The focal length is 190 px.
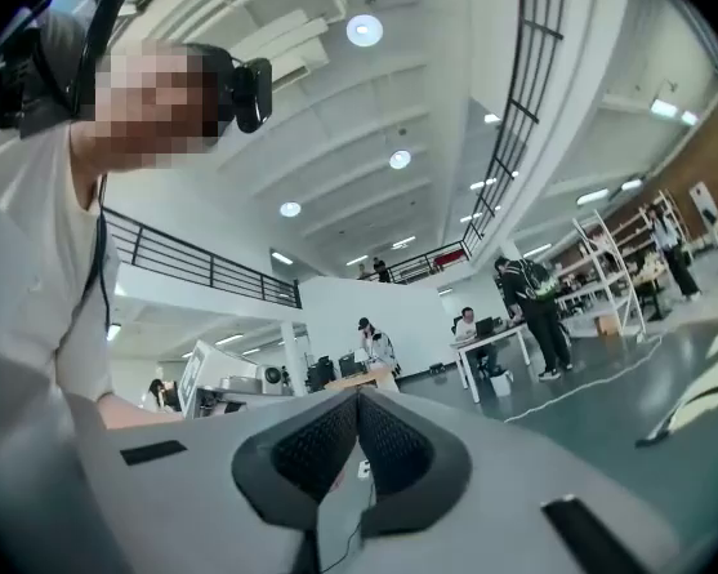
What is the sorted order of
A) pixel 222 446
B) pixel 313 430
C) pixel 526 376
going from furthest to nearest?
pixel 526 376 → pixel 313 430 → pixel 222 446

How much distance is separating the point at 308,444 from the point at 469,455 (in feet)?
0.189

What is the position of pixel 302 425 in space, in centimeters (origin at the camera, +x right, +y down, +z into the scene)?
(-2.1, 5.1, 6.2)

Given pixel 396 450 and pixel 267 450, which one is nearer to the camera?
pixel 267 450

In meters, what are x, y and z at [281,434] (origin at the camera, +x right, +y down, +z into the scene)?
(-0.026, 0.050, 0.055)

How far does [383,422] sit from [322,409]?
0.094 feet

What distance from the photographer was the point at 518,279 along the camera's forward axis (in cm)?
181.4

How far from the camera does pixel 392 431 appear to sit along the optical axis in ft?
0.238

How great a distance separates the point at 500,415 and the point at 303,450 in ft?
7.681

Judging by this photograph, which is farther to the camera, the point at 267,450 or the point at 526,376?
the point at 526,376

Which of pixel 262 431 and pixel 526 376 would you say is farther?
pixel 526 376

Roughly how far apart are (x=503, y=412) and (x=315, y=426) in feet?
7.872

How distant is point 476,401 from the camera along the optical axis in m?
2.001

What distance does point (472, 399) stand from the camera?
212.7cm

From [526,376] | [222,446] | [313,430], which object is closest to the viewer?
[222,446]

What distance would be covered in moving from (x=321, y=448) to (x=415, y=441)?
0.041 meters

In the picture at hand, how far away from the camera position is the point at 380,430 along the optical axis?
0.264 ft

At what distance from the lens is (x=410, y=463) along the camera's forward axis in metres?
0.059

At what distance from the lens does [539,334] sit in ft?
5.249

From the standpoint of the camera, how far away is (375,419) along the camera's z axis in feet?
0.280

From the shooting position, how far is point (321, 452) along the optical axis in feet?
0.228

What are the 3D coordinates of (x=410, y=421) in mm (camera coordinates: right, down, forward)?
(20, 53, 67)

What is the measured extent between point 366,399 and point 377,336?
3.148 metres
